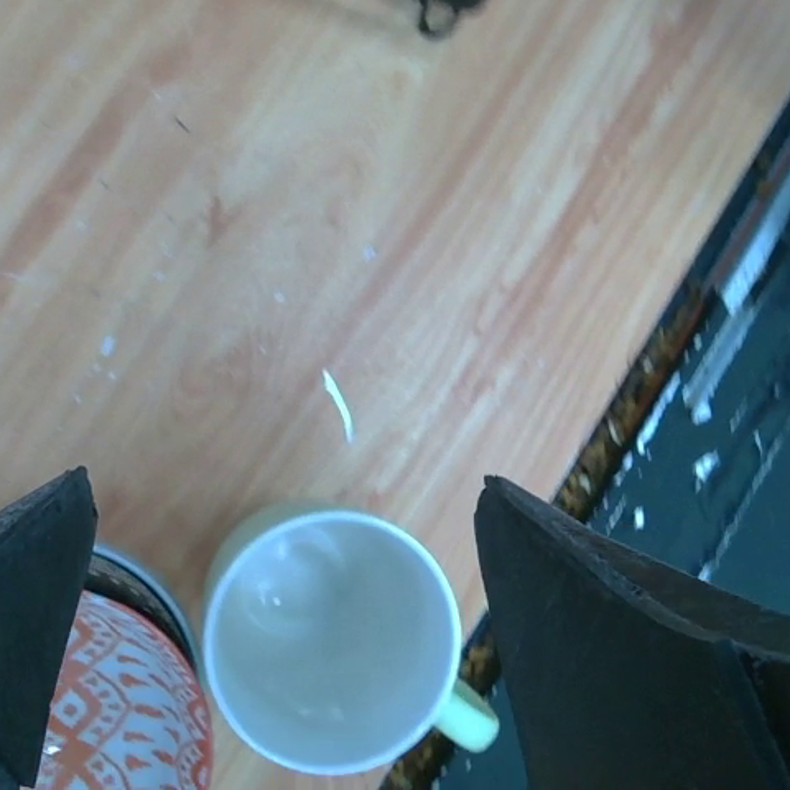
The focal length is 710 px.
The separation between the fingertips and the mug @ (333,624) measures 0.166 m.
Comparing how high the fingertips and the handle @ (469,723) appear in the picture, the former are higher.
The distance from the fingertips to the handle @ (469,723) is 0.143 m.
